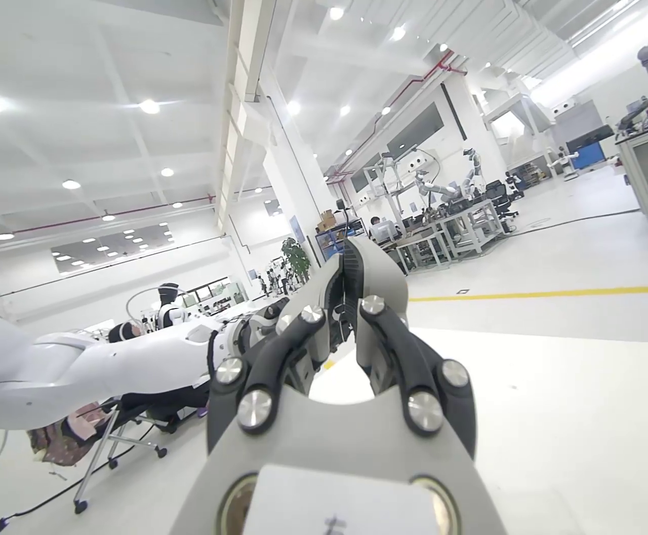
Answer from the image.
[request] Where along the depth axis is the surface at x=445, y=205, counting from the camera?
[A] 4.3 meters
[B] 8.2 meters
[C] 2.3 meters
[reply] [A] 4.3 meters
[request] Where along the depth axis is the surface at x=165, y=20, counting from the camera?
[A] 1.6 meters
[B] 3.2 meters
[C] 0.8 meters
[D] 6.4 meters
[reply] [B] 3.2 meters
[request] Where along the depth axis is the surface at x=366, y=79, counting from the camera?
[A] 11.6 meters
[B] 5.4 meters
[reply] [B] 5.4 meters
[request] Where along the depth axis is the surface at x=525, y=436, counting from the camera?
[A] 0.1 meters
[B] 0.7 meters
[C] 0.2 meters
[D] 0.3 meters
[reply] [D] 0.3 meters
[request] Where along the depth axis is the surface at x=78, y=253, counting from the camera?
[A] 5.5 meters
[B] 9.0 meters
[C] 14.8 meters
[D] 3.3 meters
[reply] [A] 5.5 meters
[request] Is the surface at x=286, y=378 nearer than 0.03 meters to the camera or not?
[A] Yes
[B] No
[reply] [B] No
